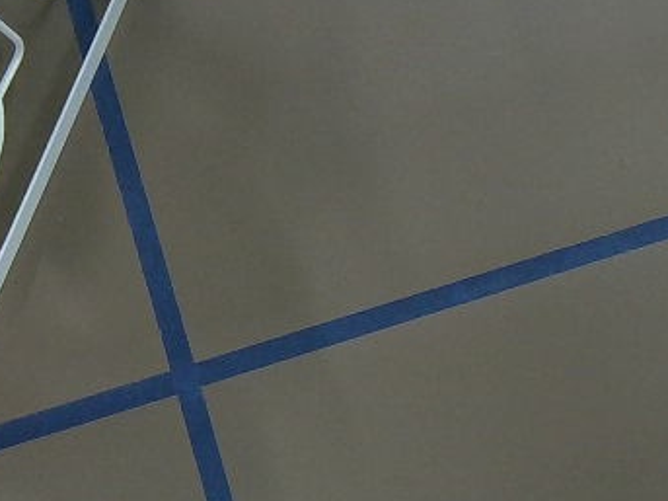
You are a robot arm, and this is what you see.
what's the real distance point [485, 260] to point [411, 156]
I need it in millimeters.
55 millimeters
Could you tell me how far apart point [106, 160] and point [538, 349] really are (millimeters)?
199 millimeters
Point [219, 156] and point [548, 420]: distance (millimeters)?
177 millimeters
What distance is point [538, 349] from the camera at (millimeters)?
380 millimeters
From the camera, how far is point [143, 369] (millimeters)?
376 millimeters
